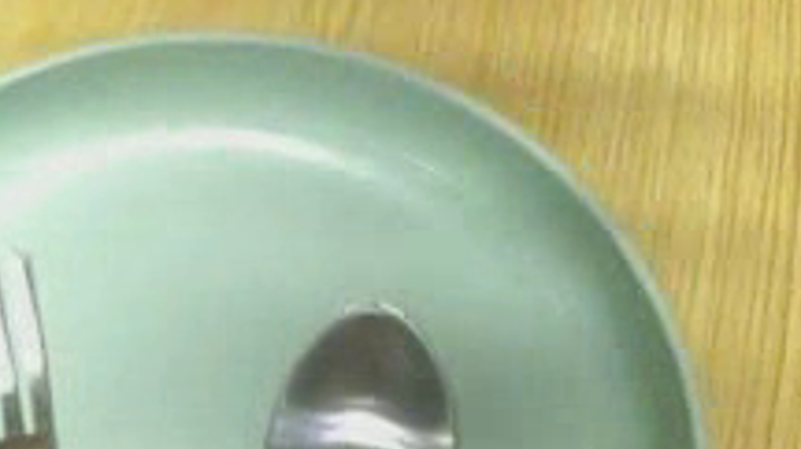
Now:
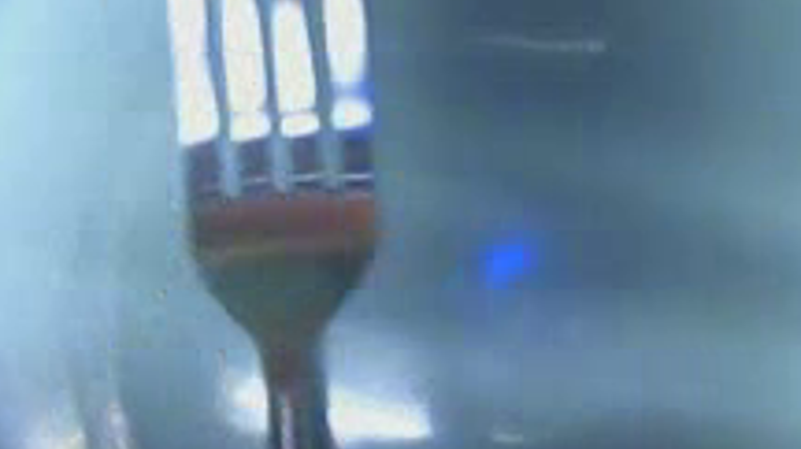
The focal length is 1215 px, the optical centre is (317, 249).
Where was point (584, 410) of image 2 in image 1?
out of view
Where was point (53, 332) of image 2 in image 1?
out of view
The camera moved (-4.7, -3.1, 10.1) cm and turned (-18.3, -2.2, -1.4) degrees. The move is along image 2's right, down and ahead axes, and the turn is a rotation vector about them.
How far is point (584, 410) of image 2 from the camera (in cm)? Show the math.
Match in image 1: out of view, so can't triangulate
Depth ≈ 15.5 cm
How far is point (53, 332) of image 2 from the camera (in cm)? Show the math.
Match in image 1: out of view, so can't triangulate
Depth ≈ 15.7 cm
